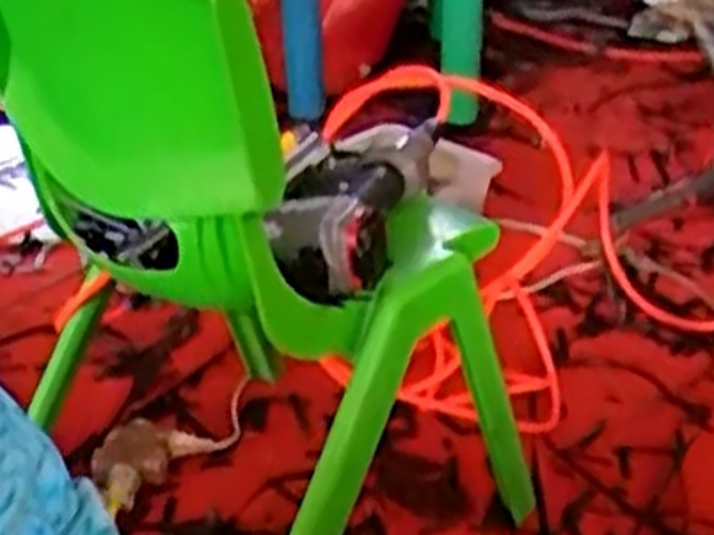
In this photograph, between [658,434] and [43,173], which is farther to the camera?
[658,434]

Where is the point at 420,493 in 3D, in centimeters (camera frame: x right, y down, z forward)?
(5.9, 20.9, 109.5)

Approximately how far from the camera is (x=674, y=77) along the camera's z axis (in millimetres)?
2005

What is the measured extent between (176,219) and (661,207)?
0.943 meters

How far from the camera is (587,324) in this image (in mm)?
1347

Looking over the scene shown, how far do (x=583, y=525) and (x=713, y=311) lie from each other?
1.344 feet

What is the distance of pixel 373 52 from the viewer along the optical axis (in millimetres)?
2051

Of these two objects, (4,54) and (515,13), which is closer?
(4,54)

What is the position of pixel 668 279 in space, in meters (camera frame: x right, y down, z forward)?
(0.372, 0.016, 1.443)

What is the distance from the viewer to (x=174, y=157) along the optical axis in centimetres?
75.5

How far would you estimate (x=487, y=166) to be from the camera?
5.311ft

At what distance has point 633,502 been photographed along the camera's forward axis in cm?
107.2

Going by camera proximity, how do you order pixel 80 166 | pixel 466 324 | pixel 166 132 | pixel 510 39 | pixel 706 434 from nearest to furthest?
1. pixel 166 132
2. pixel 80 166
3. pixel 466 324
4. pixel 706 434
5. pixel 510 39

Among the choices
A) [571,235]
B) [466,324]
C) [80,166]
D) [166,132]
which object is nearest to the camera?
[166,132]

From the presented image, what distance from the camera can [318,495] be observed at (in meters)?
0.899

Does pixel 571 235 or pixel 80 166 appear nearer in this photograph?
pixel 80 166

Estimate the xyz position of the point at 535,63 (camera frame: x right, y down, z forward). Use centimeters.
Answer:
(32.4, -37.0, 221.7)

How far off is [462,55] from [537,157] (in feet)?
0.916

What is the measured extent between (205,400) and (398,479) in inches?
10.77

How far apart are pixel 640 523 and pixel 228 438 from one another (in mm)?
394

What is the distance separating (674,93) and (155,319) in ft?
3.385

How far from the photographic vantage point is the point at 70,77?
2.704ft

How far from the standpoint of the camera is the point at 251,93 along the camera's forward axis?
2.324 feet
